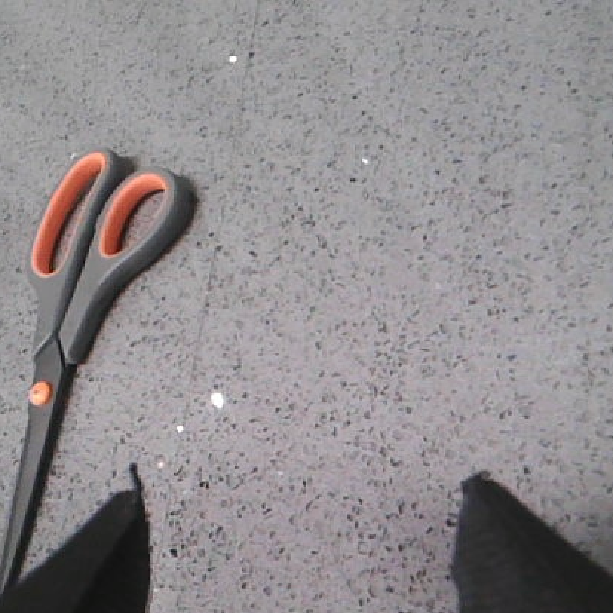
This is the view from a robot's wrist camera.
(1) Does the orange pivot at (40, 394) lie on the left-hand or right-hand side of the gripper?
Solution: Left for the orange pivot at (40, 394).
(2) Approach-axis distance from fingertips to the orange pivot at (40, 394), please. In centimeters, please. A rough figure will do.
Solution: Still 17 cm.
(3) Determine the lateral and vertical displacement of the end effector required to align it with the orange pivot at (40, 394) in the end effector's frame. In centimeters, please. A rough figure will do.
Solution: It's 11 cm to the left and 5 cm down.
